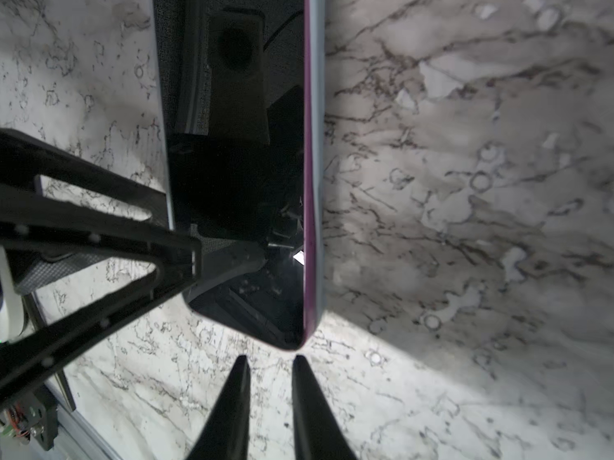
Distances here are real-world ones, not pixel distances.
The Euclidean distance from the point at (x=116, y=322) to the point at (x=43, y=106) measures 169 millimeters.
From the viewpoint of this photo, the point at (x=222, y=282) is 127 millimeters away.
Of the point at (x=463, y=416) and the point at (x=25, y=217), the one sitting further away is the point at (x=463, y=416).
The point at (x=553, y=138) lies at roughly 82 millimeters from the camera.
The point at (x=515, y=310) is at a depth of 96 millimeters.
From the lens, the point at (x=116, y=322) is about 83 millimeters away.
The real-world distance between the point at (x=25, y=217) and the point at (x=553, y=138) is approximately 138 millimeters.
